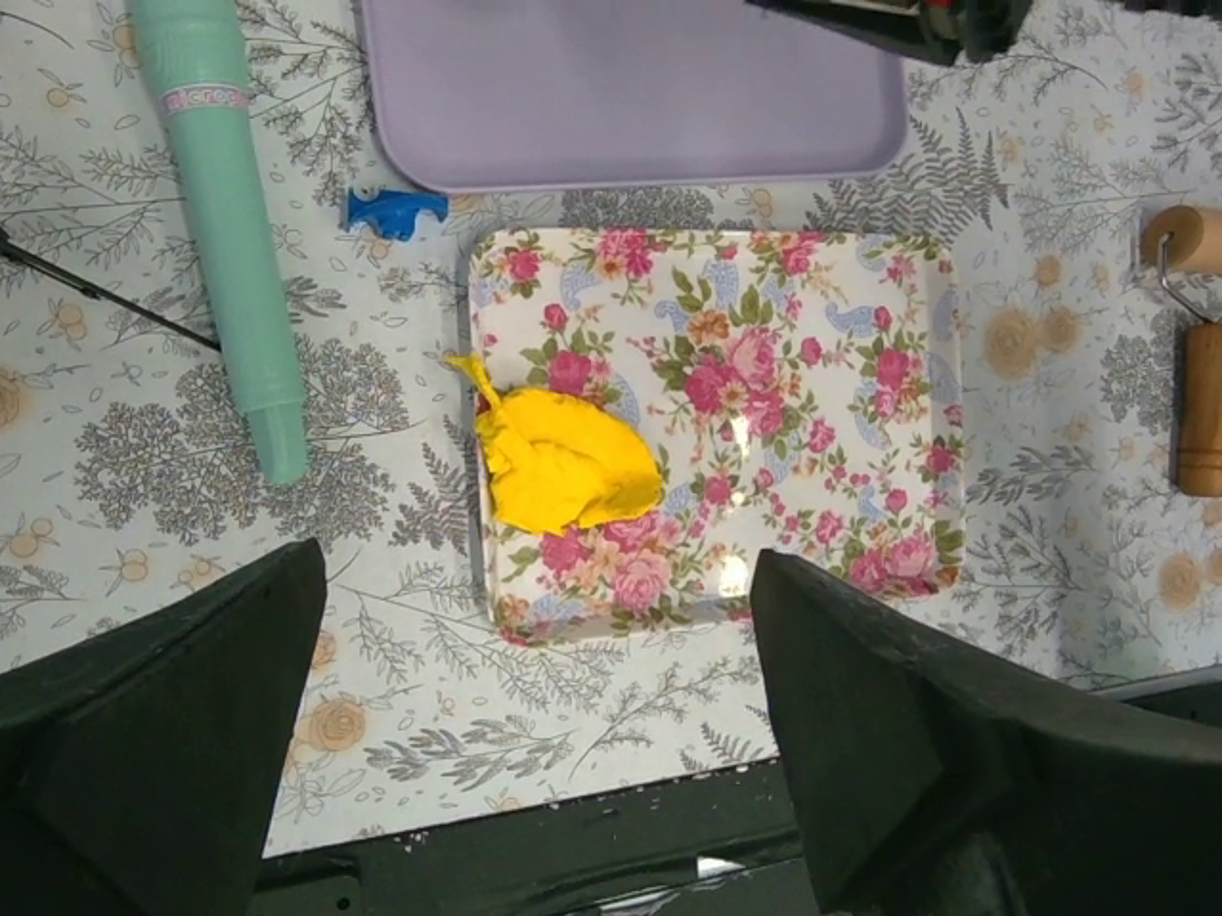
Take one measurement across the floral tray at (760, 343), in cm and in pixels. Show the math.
Actual size ≈ 21.4 cm
Opposite edges: (711, 232), (726, 618)
Size in the image = √((726 − 711)² + (618 − 232)²) = 386 px
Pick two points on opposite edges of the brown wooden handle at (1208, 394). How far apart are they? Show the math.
Actual size ≈ 11.4 cm
Opposite edges: (1203, 496), (1213, 324)
Size in the image = √((1213 − 1203)² + (496 − 324)²) = 172 px
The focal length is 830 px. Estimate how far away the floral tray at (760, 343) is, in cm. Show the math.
Distance = focal length × actual size / size in the image = 830 × 21.4 / 386 = 46.0 cm
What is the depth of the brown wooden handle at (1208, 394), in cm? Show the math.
Distance = focal length × actual size / size in the image = 830 × 11.4 / 172 = 55.0 cm
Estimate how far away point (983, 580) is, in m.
0.52
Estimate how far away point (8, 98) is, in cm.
36.2
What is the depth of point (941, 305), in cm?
49.0
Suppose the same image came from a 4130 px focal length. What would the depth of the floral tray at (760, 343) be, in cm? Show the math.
Distance = focal length × actual size / size in the image = 4130 × 21.4 / 386 = 229.0 cm
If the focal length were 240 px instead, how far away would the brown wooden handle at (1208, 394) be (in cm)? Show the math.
Distance = focal length × actual size / size in the image = 240 × 11.4 / 172 = 15.9 cm
